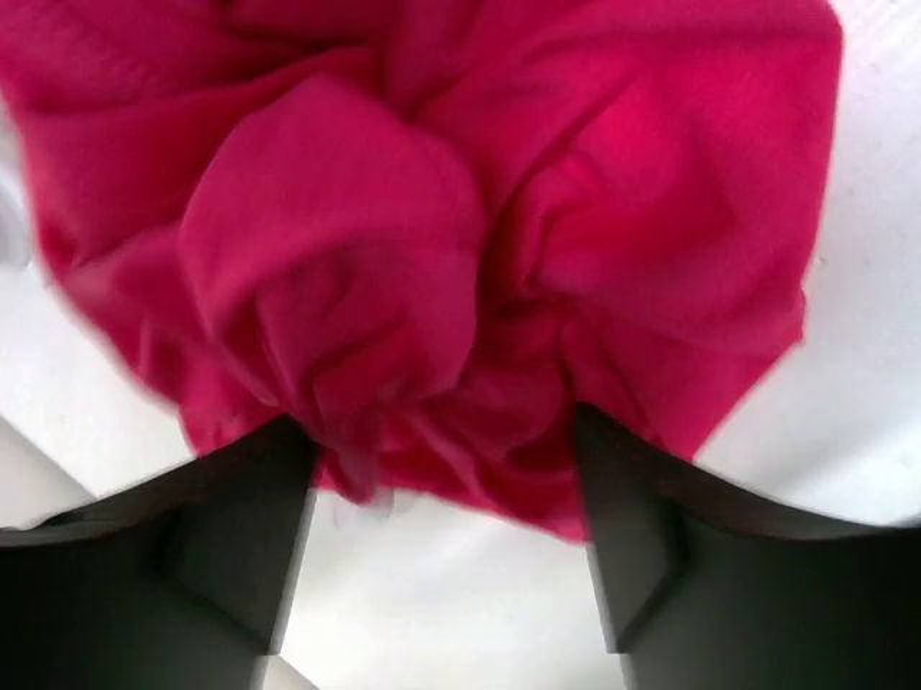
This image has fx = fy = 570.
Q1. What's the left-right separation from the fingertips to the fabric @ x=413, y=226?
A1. From here, 0.4cm left.

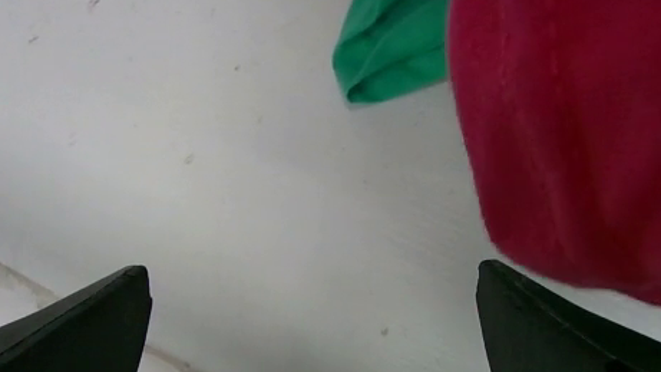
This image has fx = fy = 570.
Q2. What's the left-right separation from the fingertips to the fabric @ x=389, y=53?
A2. From here, 3.4cm right.

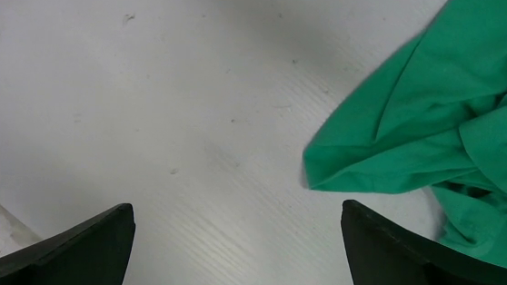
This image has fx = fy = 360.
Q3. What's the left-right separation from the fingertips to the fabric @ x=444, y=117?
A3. From here, 14.7cm right.

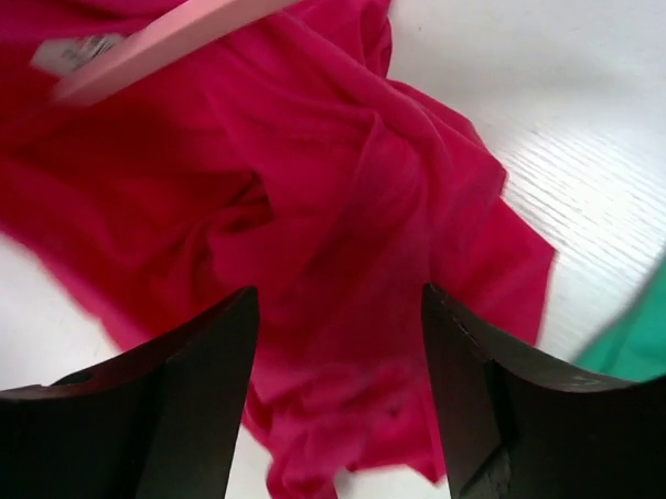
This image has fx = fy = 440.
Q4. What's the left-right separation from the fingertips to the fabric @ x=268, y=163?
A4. From here, 3.1cm left.

